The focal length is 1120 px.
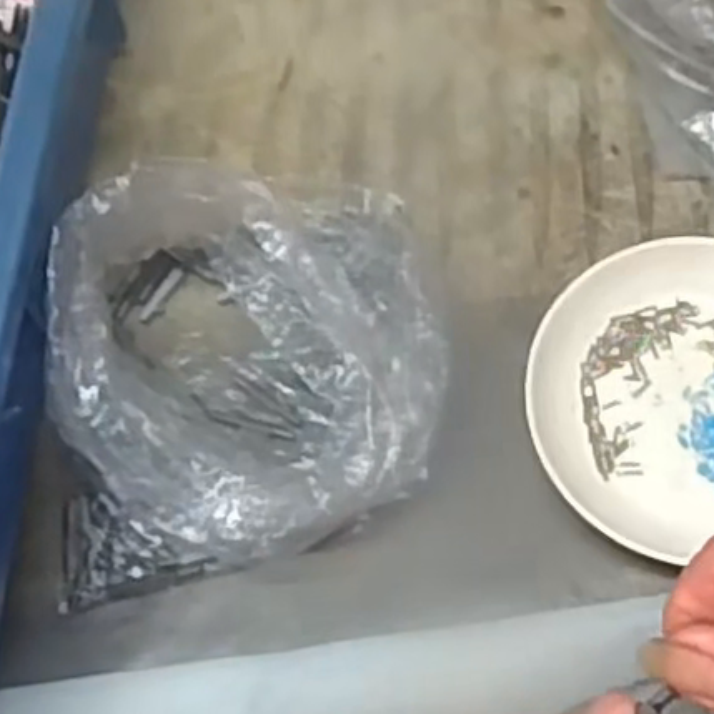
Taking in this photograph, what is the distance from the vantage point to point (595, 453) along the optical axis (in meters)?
0.384

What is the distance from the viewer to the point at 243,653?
377 millimetres

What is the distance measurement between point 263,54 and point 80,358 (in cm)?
17.1

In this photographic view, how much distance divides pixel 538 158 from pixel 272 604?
0.200 metres

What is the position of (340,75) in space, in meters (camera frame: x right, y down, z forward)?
(-0.006, -0.117, 0.469)

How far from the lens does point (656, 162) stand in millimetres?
439

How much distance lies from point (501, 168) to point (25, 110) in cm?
17.6

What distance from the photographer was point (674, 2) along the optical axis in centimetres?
42.4

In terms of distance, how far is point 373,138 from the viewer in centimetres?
45.5

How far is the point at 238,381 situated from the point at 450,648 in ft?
0.406

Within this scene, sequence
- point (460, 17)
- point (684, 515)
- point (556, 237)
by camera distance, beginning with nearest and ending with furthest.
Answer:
point (684, 515) < point (556, 237) < point (460, 17)

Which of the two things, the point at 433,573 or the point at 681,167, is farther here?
the point at 681,167

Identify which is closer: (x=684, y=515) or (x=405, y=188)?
(x=684, y=515)

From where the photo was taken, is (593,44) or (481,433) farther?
(593,44)

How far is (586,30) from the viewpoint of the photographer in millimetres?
464

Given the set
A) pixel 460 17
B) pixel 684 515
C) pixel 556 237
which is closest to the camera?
pixel 684 515

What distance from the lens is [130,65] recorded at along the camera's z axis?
0.478 metres

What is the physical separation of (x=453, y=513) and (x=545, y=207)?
12.8 centimetres

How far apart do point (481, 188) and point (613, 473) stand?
0.421 feet

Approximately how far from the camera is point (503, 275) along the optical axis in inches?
16.66

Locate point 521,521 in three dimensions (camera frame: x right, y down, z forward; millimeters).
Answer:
(58, 57, 387)

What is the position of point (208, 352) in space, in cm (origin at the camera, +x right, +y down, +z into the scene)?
(-5.4, -0.2, 42.3)

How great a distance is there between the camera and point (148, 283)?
1.419 ft
